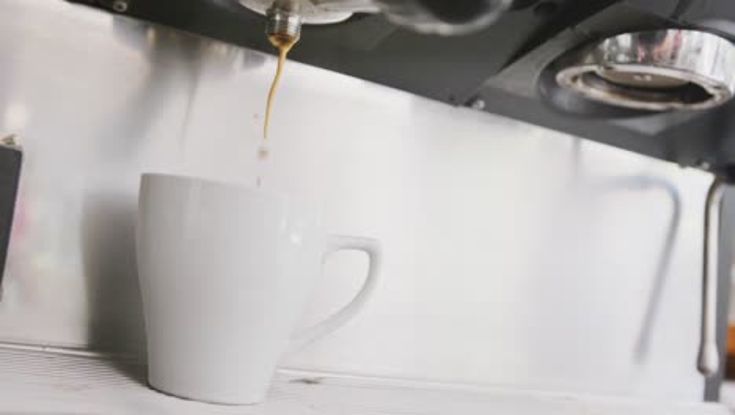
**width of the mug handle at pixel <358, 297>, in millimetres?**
27 mm or so.

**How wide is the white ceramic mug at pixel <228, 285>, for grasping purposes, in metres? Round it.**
0.09 m wide.

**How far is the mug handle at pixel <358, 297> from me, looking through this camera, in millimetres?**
Roughly 537 mm.

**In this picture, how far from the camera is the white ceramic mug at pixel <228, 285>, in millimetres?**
Close to 484 mm.

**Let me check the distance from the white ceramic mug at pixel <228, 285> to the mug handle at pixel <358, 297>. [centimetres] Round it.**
My estimate is 8 cm.

